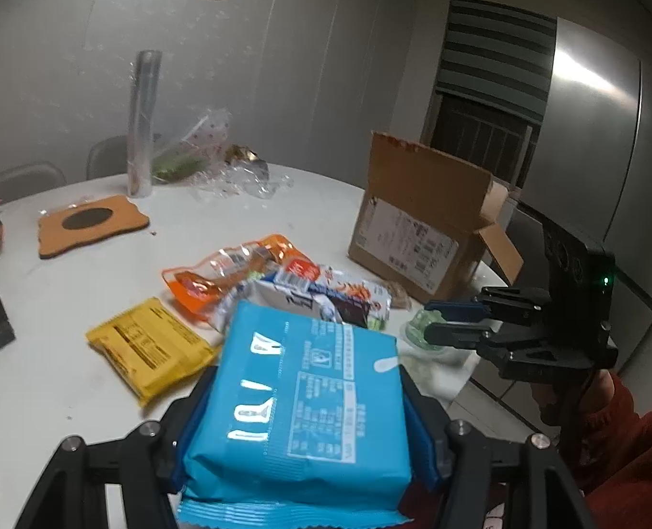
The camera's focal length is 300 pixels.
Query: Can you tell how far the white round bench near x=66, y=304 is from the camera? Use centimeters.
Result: ~21.6 centimeters
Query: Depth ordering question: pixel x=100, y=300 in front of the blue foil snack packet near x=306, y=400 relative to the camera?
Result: no
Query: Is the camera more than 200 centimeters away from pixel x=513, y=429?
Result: no
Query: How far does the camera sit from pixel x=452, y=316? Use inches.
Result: ~10.4 inches
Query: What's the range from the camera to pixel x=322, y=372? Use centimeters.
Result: ~9.4 centimeters
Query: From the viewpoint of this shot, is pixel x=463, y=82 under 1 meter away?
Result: no
